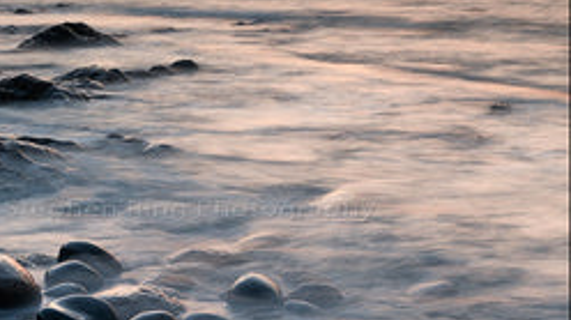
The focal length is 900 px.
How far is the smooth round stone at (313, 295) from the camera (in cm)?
512.1
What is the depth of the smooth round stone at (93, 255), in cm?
539.5
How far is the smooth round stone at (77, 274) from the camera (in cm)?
509.0
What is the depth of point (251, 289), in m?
4.947
